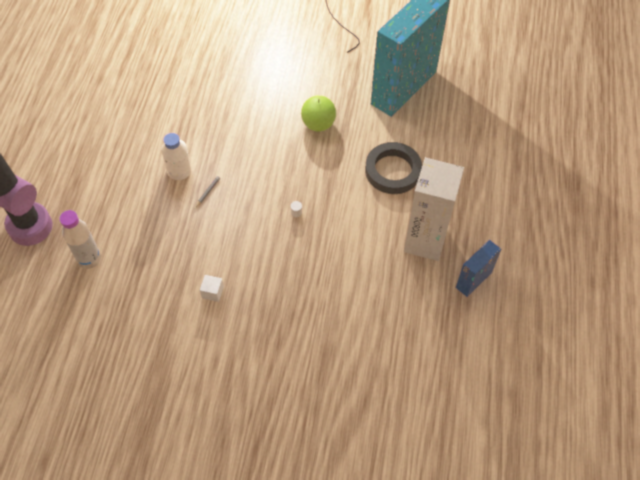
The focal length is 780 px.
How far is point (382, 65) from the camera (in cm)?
154.3
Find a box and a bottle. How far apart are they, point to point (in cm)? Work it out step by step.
Box: at (432, 208), depth: about 132.9 cm
Bottle: at (175, 157), depth: about 149.8 cm
Difference across the image: about 48.0 cm
Depth difference = 149.8 - 132.9 = 16.9 cm
Total distance = sqrt(difference across the image^2 + depth difference^2) = sqrt(48.0^2 + 16.9^2) = 50.9 cm
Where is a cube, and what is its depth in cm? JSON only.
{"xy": [211, 288], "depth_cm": 139.8}
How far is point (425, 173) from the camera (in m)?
1.321
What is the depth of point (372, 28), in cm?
177.9
